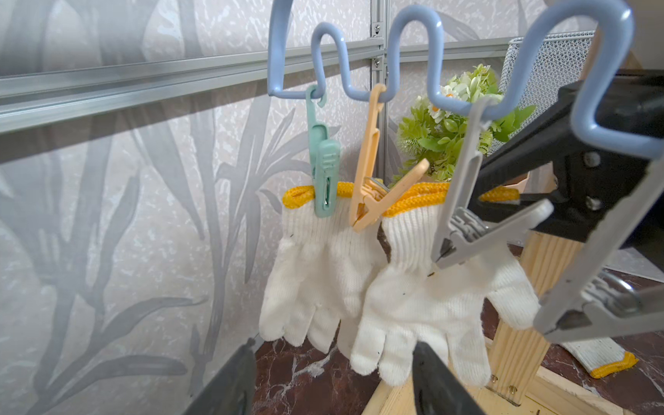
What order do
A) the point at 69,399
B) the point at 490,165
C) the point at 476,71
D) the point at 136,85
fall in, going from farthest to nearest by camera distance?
the point at 476,71 > the point at 69,399 > the point at 136,85 > the point at 490,165

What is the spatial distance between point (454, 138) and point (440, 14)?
0.310m

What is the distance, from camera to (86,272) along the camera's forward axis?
25.1 cm

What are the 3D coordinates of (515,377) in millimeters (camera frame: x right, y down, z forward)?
(225, 197, 315)

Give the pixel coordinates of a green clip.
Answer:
(325, 180)

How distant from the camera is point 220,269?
1.256ft

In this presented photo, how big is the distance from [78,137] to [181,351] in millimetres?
271

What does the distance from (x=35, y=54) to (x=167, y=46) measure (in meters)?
0.103

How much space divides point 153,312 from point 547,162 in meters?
0.397

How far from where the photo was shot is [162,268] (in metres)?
0.312

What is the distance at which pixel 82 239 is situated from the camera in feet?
0.801

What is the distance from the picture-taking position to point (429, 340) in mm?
183

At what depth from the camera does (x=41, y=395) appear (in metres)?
0.238

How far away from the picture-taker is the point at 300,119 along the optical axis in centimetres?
46.9

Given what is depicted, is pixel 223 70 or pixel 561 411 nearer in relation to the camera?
pixel 223 70

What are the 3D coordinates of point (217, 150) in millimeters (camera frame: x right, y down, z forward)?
(-151, -71, 343)

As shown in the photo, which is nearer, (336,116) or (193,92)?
(193,92)

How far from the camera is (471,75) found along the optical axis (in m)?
0.405
